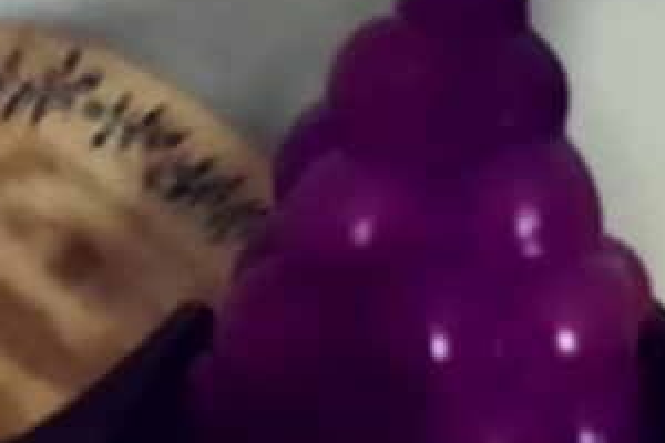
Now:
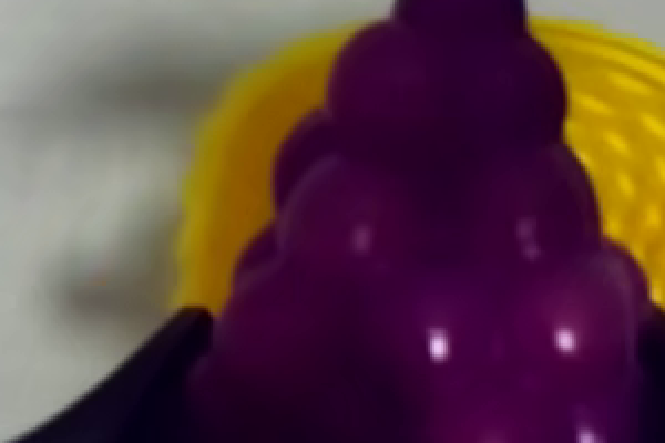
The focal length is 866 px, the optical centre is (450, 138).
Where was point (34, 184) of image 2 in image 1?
[660, 87]
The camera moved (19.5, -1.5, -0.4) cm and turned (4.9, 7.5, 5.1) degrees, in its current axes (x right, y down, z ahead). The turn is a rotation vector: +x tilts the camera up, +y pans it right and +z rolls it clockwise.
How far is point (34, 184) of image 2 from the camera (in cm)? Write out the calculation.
Same point in image 1: (660, 87)
Lens distortion: too large to triangulate
Estimated depth ≈ 30.7 cm
